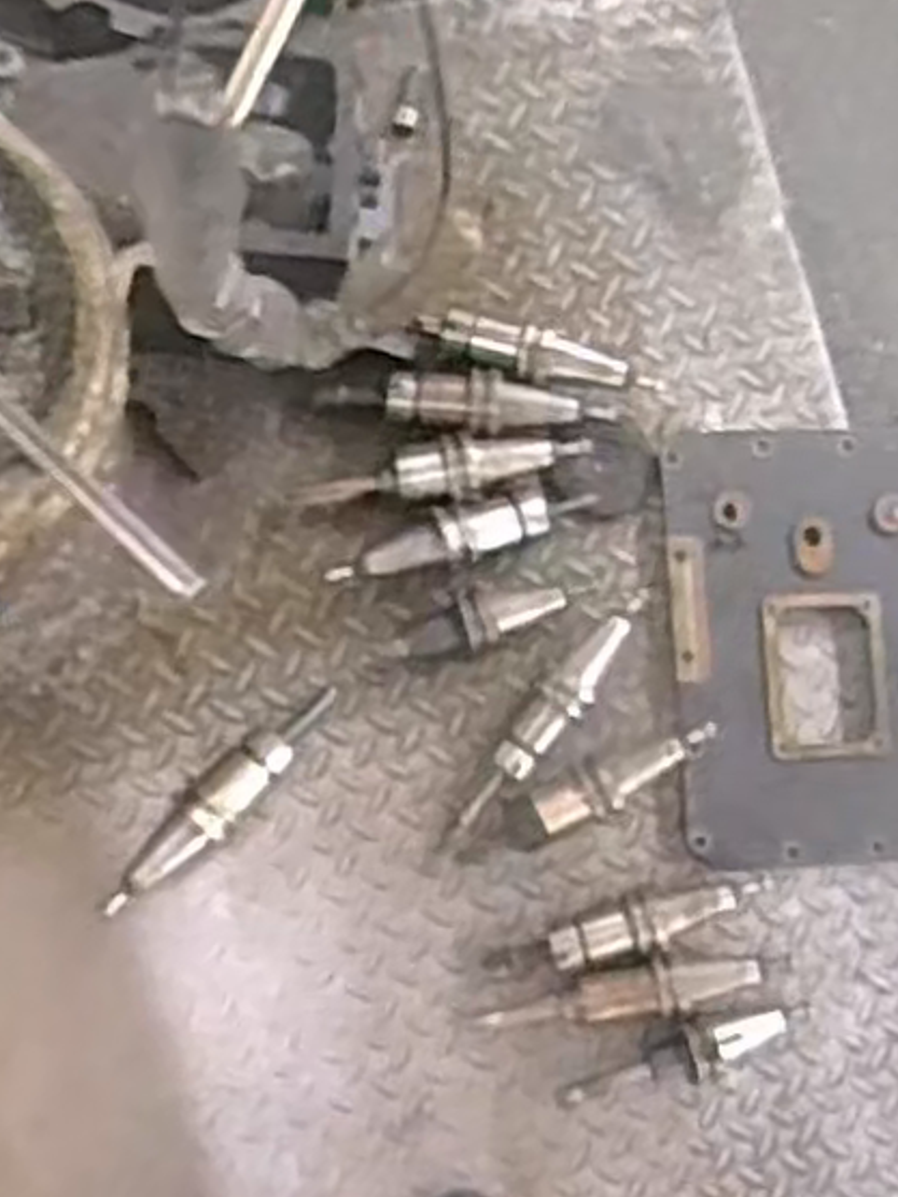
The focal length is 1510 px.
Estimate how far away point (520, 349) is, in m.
1.272
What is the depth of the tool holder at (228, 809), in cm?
123.1
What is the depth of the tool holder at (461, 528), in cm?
127.5
